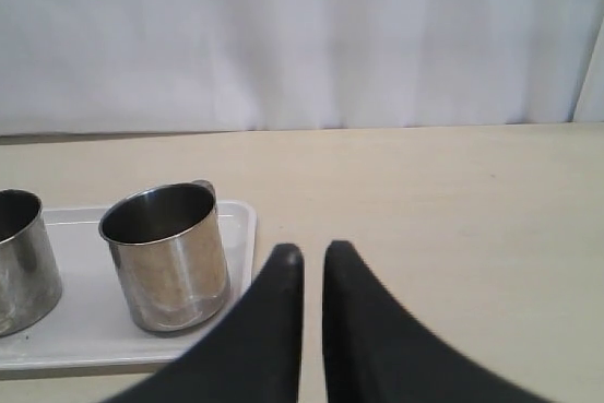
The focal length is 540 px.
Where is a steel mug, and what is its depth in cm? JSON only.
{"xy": [163, 272], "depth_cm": 36.1}
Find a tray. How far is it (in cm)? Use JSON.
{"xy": [89, 332], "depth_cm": 39.9}
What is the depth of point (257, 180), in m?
0.60
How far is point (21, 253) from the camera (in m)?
0.38
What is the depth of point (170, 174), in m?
0.62
